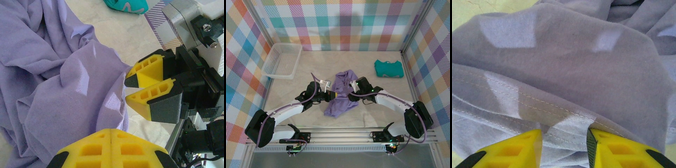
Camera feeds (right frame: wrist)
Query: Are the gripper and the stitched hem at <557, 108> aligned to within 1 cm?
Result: No
